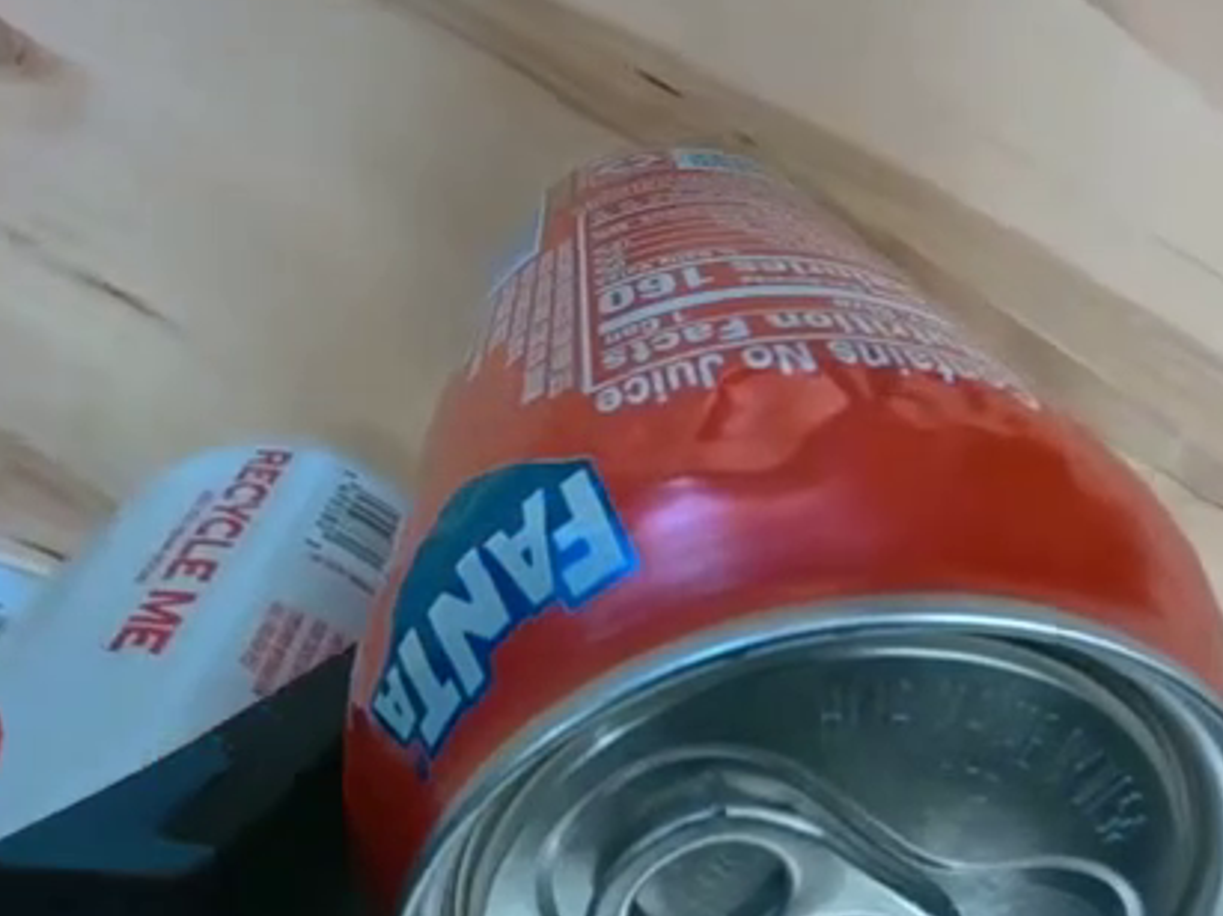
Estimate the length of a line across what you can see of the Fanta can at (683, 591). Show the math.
True size ≈ 6.2 cm
Edges: (382, 591), (1209, 591)
Apparent size = 1209 - 382 = 827 px
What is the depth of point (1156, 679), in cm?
6.1
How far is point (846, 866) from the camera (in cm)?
6.9
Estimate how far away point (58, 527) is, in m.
0.19
